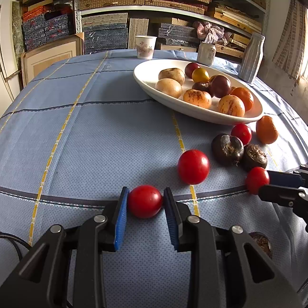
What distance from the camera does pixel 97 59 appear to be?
1.281 feet

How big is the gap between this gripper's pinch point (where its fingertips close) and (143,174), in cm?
2.1

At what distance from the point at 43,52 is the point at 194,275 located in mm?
1497

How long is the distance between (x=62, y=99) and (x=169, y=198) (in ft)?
0.843

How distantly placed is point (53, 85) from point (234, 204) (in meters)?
0.416

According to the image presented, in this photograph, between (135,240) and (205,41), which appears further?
(205,41)

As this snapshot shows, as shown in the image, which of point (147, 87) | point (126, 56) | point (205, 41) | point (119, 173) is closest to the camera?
point (119, 173)

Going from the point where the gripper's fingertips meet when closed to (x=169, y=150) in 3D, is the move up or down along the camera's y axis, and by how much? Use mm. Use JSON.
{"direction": "up", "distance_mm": 41}

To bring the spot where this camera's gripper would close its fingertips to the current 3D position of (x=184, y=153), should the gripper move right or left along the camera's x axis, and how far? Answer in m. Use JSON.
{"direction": "right", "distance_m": 0.035}

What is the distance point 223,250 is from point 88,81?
1.167 ft

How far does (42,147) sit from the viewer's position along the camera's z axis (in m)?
0.150

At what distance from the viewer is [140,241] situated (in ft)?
0.335

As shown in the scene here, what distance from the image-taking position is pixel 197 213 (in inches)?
4.77

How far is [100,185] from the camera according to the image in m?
0.130

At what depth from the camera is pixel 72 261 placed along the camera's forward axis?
0.080 m

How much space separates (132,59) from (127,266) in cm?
51.1

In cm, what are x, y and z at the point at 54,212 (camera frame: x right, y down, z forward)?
(-9.2, 5.5, 10.5)

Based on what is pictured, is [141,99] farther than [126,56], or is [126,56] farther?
[126,56]

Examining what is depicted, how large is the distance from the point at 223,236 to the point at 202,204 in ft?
0.199

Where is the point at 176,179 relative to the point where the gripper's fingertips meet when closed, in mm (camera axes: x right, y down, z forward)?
(29, -11, 12)

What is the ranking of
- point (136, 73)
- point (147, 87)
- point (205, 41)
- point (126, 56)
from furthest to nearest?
1. point (205, 41)
2. point (126, 56)
3. point (136, 73)
4. point (147, 87)

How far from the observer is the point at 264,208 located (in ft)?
0.405

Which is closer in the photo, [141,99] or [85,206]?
[85,206]

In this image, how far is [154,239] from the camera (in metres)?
0.104

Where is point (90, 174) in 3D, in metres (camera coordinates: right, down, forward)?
(-0.064, 0.020, 0.137)

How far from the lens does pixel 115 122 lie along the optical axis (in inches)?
7.45

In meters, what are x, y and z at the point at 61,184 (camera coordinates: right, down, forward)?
(-0.093, 0.031, 0.124)
